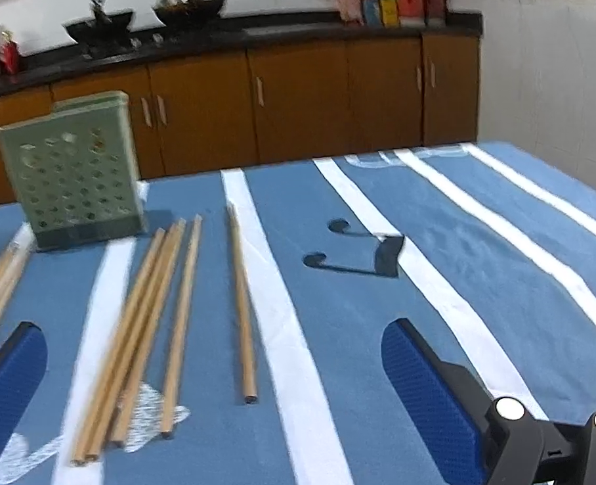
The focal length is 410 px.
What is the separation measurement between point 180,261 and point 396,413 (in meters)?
0.233

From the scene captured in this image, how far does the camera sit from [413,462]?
0.190 metres

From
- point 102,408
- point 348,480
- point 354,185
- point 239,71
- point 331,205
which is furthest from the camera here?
point 239,71

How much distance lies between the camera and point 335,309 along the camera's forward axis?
300mm

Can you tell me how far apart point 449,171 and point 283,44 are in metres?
1.115

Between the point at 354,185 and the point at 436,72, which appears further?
the point at 436,72

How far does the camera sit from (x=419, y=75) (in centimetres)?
164.7

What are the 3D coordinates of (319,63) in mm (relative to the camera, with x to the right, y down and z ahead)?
(106, -699, 1489)

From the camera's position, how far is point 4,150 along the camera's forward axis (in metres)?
0.302

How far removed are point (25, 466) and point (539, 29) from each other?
6.350 feet

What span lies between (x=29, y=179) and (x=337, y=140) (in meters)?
1.464

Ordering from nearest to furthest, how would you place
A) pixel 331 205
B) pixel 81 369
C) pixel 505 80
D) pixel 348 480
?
pixel 348 480, pixel 81 369, pixel 331 205, pixel 505 80

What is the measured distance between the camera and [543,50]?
133.3cm

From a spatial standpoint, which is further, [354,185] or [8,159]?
[354,185]

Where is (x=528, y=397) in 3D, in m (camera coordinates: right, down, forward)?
(0.153, 0.099, 0.217)

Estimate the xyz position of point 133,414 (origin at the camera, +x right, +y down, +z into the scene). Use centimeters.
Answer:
(-9.4, 10.5, 21.2)

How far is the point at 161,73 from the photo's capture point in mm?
1314

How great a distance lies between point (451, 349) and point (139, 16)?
197.5 centimetres

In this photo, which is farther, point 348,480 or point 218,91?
point 218,91

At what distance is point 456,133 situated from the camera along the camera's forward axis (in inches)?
73.22

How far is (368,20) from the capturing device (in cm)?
183.6

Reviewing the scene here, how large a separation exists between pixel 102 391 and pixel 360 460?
15.9 cm

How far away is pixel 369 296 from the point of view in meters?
0.312
